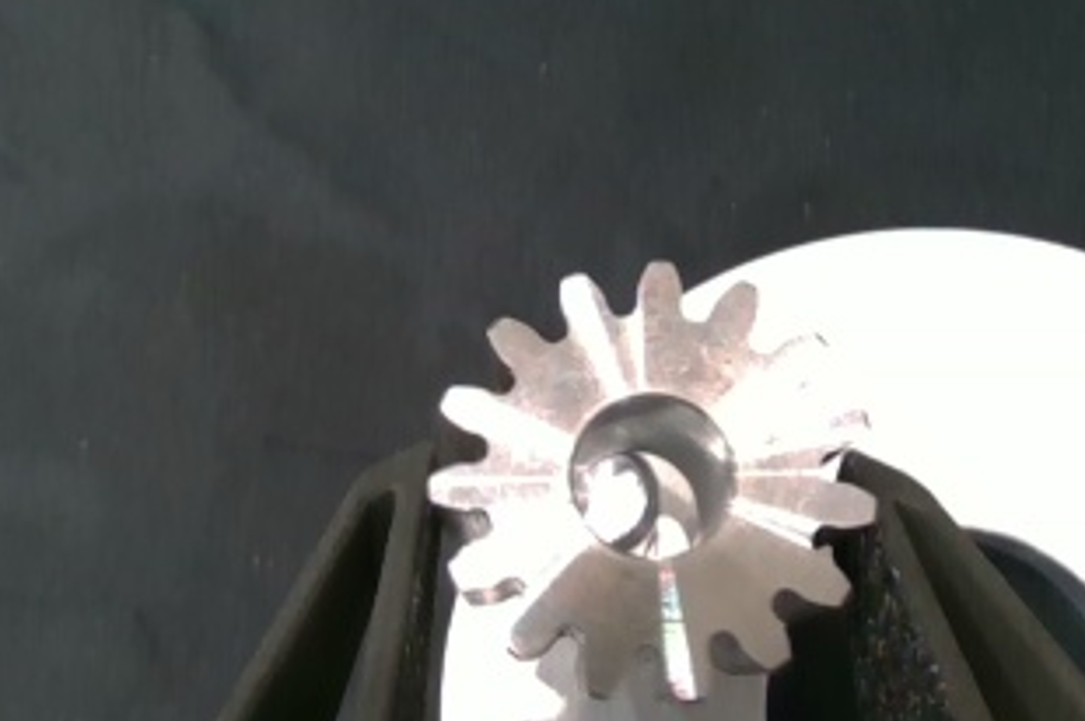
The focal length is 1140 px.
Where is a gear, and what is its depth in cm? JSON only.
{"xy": [652, 495], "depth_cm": 11.4}
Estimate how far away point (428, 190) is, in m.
0.176
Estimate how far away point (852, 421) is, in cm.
10.7
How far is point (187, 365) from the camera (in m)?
0.172
